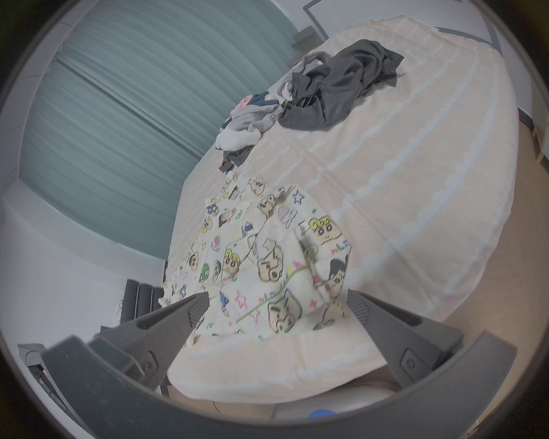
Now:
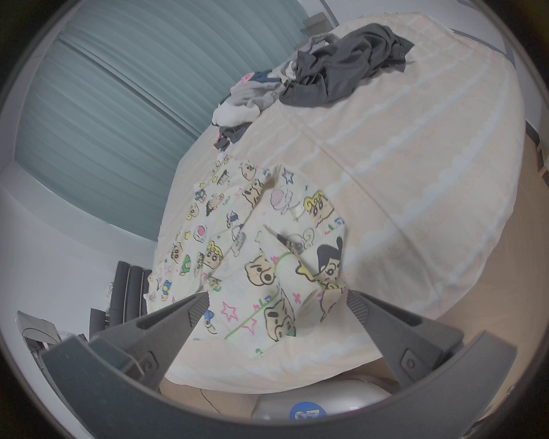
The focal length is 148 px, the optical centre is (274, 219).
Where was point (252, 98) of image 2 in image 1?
[252, 122]
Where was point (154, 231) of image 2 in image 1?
[162, 249]
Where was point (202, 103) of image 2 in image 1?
[202, 124]
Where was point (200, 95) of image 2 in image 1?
[201, 116]
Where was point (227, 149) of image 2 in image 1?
[233, 171]
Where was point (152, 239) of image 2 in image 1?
[161, 257]
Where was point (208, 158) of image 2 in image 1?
[214, 179]
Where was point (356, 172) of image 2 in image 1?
[356, 198]
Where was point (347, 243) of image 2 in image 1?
[350, 264]
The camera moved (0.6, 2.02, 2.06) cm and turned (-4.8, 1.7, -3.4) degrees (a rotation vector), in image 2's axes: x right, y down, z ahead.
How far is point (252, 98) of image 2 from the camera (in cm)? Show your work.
In image 1: (252, 122)
Lens distortion: too large to triangulate
Depth ~ 39.4 cm
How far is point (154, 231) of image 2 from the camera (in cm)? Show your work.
In image 1: (162, 249)
Lens distortion: too large to triangulate
Depth ~ 175.4 cm
